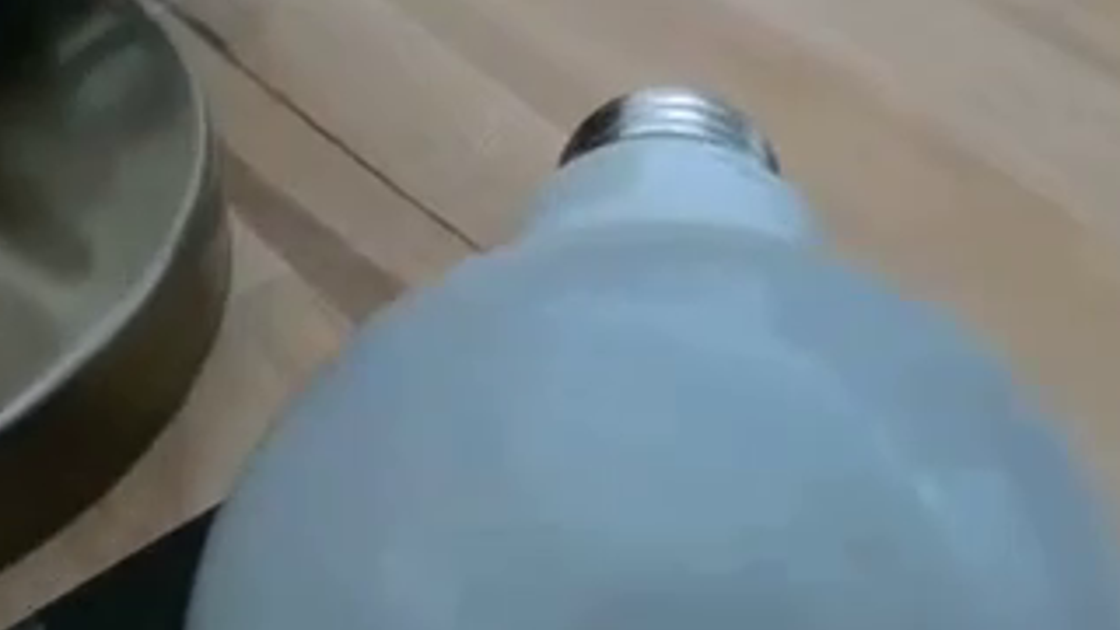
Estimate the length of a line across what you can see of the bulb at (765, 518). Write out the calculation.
Physical size: about 5.4 cm
Edges: (222, 518), (1104, 518)
Apparent size = 1104 - 222 = 882 px
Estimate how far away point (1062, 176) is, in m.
0.157
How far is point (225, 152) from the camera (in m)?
0.150
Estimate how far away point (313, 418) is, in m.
0.071
